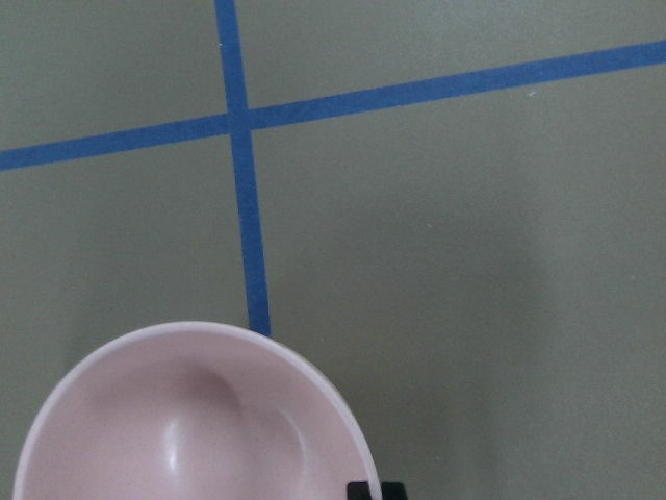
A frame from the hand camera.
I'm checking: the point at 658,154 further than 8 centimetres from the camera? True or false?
True
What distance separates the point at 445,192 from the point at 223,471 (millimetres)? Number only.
153
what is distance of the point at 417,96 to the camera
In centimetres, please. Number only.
21.3
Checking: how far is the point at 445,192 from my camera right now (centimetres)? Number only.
20.9
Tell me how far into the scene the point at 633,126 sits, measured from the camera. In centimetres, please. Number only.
20.1
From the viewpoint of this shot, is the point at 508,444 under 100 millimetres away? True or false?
False
